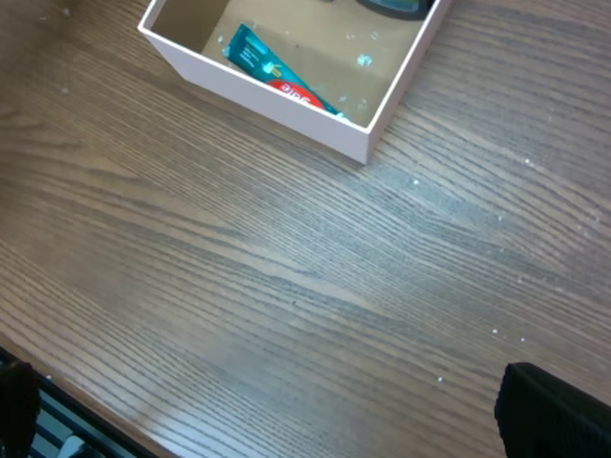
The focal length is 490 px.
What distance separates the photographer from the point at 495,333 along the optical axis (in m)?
0.40

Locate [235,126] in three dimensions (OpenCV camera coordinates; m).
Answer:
(-0.064, -0.093, 0.431)

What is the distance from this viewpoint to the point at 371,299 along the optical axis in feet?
1.34

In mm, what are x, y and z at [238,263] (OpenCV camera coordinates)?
(-59, 30, 421)

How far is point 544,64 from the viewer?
1.346 feet

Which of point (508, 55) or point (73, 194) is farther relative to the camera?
point (73, 194)

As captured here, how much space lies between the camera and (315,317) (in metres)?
0.41

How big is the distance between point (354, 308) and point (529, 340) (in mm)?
135

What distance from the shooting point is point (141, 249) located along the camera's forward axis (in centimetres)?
43.0

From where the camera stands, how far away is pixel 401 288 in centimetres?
40.6

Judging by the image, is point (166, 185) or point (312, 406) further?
point (166, 185)

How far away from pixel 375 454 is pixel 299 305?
132 mm

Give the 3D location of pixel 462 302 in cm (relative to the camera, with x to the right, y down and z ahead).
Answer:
(12.4, 5.8, 40.1)

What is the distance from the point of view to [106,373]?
1.392 ft

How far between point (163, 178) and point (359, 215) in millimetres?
179

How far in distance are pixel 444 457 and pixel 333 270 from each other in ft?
0.55

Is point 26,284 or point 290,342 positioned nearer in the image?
point 290,342

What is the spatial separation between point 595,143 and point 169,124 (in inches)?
14.06

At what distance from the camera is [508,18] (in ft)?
1.36

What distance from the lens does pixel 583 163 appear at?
0.40 m

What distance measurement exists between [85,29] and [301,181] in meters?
0.27
